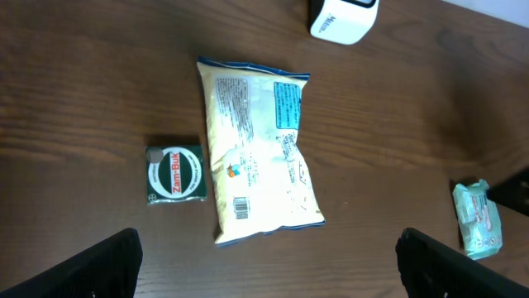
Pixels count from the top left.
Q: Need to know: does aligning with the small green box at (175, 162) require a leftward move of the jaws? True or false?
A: True.
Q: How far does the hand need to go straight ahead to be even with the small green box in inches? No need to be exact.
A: 7 inches.
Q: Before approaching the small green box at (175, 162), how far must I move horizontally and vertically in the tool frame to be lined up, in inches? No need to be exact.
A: 4 inches left, then 3 inches down.
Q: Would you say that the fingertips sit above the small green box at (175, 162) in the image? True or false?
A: False.
